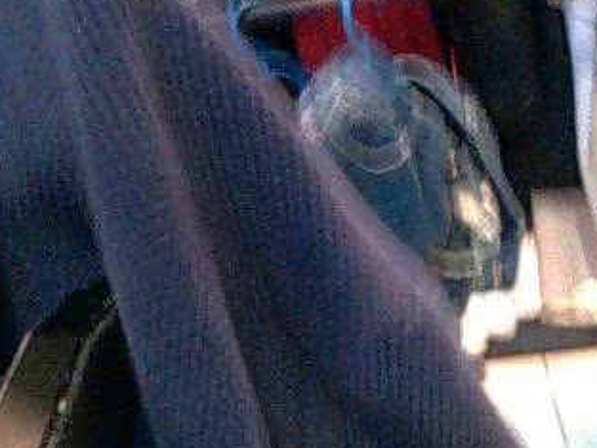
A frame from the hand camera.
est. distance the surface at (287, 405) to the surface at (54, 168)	4.2 centimeters
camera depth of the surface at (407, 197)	63.3 centimeters
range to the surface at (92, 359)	9.1 centimeters
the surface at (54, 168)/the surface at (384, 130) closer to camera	the surface at (54, 168)
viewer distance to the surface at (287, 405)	10.2 centimeters
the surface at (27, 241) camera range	10.2 centimeters
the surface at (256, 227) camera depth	9.7 centimeters
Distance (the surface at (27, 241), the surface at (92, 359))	2.1 centimeters
